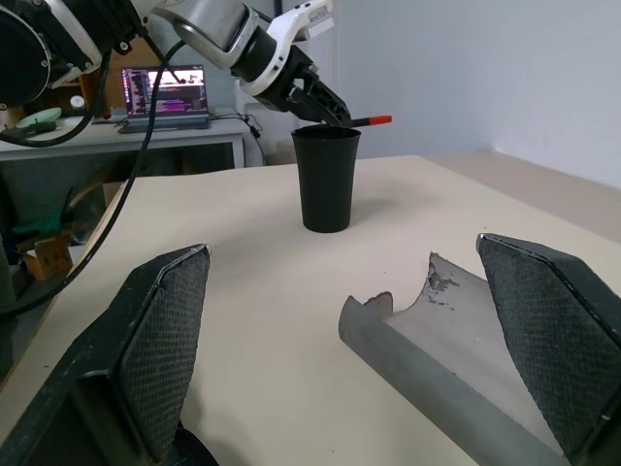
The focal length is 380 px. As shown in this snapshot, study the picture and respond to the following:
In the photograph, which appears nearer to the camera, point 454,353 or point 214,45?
point 454,353

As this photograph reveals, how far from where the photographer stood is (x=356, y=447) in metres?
0.209

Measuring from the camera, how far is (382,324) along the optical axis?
0.818ft

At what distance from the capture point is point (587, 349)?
6.2 cm

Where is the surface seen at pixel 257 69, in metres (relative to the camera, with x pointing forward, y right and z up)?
(0.357, -0.045, 0.155)

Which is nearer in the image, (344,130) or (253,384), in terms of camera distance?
(253,384)

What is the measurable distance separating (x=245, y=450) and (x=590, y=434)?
0.609 feet

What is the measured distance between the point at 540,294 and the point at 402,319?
9.37 inches

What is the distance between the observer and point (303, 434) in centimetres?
21.6

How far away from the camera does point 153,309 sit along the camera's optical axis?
0.066 meters

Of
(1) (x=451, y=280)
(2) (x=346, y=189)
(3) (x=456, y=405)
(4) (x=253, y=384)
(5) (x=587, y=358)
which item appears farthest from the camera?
(2) (x=346, y=189)

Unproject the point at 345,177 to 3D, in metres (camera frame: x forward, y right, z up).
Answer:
(0.440, 0.047, 0.065)

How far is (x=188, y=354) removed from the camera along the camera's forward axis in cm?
8.3

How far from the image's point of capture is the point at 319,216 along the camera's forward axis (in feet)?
1.488

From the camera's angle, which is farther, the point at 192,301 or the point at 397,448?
the point at 397,448

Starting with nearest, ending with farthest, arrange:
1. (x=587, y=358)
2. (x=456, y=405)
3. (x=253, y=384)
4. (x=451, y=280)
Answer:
(x=587, y=358)
(x=456, y=405)
(x=253, y=384)
(x=451, y=280)

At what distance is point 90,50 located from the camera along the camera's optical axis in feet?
0.922

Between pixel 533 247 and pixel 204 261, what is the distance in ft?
0.246

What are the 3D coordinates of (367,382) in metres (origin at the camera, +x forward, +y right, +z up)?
(0.250, 0.041, -0.098)

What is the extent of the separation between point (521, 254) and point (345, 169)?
363 millimetres

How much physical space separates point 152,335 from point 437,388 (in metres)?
0.193

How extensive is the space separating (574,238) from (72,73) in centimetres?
52.6

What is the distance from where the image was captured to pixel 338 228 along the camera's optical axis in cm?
46.2
